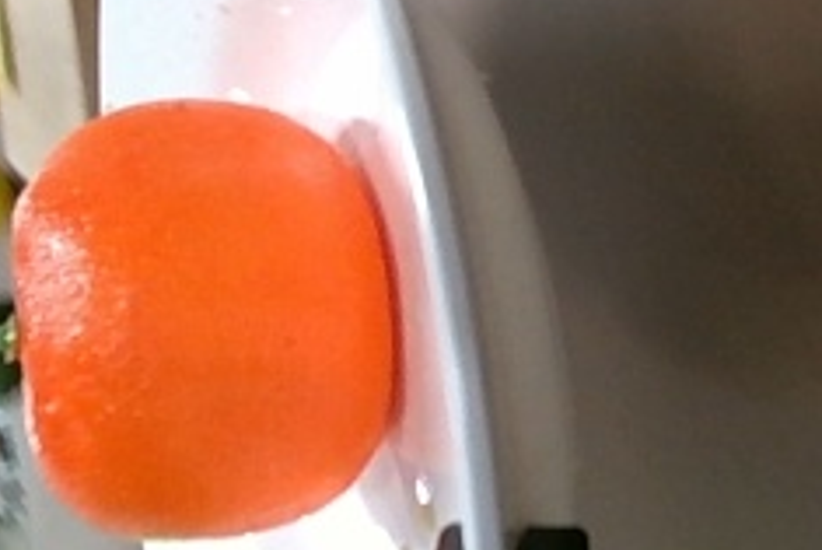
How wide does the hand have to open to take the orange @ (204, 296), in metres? 0.056 m
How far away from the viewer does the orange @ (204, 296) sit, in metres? 0.196 m
